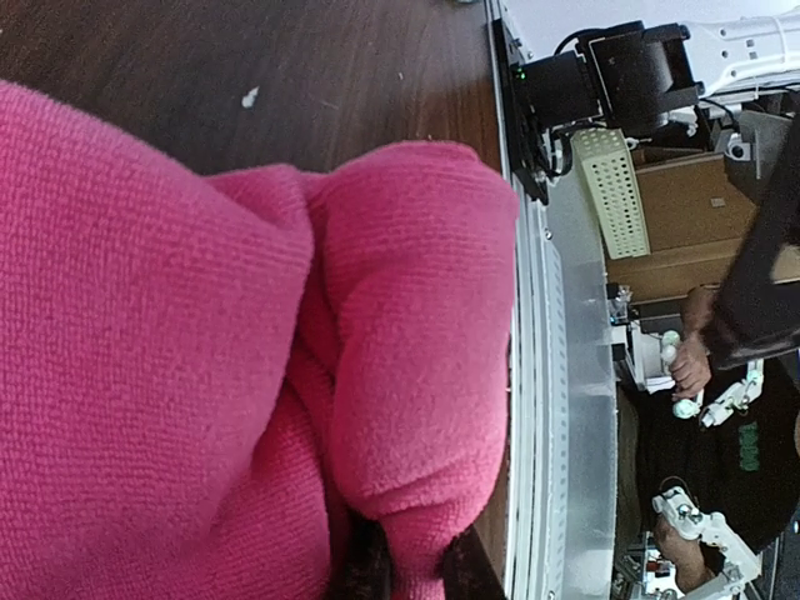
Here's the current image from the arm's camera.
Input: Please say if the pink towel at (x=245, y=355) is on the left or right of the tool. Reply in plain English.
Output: Left for the pink towel.
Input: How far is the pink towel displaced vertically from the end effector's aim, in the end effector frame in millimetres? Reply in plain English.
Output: Just 55 millimetres up.
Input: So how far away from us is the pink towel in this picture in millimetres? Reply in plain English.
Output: About 62 millimetres.
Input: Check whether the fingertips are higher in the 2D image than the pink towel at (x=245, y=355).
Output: No.
